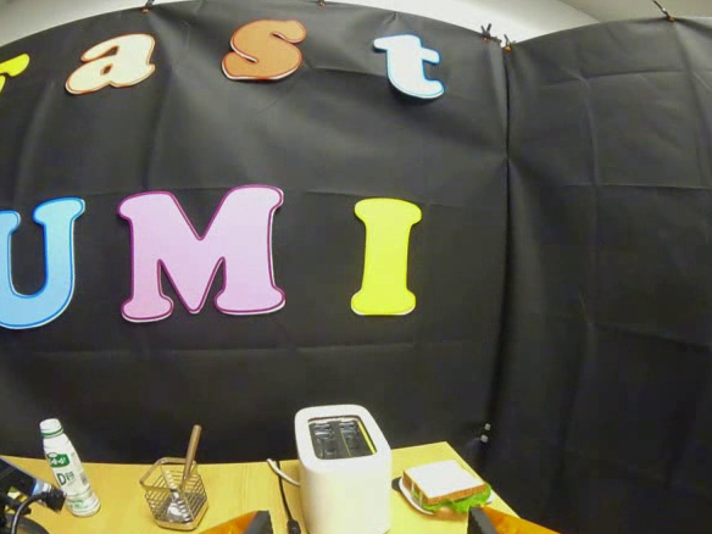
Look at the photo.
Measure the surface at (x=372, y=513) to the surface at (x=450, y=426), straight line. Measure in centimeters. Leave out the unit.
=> 64.0
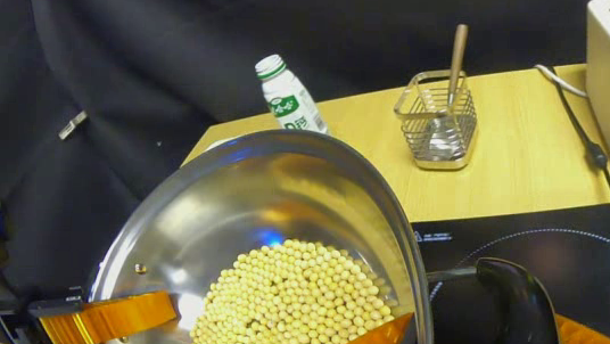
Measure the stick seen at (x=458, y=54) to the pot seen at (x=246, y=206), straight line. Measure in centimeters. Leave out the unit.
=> 34.3
